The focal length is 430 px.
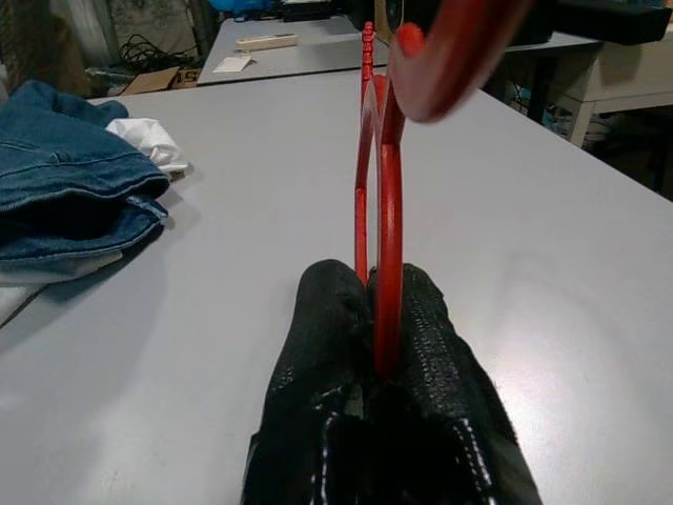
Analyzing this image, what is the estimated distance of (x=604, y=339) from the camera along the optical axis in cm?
21.1

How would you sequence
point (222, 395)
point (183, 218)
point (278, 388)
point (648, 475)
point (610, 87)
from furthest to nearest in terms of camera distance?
point (610, 87), point (183, 218), point (222, 395), point (648, 475), point (278, 388)

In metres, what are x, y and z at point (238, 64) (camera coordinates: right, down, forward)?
(-0.179, -0.337, 0.785)

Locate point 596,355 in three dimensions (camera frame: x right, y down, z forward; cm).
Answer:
(12.5, 5.1, 20.3)

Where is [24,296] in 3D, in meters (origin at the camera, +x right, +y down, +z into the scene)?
(-0.193, 0.030, 0.265)

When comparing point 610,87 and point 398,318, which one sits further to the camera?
point 610,87

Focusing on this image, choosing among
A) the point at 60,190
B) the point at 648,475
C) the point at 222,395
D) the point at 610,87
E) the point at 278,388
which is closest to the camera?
the point at 278,388

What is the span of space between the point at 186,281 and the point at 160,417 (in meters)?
0.097

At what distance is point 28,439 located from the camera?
0.182 m

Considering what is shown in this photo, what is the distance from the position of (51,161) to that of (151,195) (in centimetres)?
6.8

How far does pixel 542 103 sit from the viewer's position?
84.7 cm

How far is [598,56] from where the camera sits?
779mm

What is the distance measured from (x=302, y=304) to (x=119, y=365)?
179 mm

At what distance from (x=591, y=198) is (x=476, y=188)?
84 mm

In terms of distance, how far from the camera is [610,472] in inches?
6.23

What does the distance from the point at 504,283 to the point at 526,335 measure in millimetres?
40

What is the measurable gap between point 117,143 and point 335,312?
324mm

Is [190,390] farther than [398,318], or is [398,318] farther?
[190,390]

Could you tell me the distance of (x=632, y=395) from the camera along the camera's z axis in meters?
0.185

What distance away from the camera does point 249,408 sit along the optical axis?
0.189 m

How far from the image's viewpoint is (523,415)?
17.9 centimetres

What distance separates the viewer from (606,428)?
172 mm
